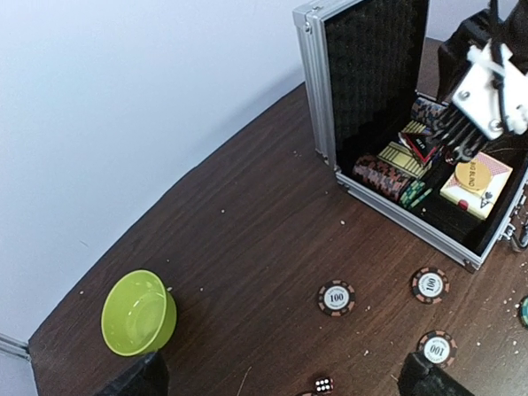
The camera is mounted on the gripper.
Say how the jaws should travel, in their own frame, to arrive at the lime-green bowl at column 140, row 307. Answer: 198 mm to the left, 179 mm down, 222 mm forward
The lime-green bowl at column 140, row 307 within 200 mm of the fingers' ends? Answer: no
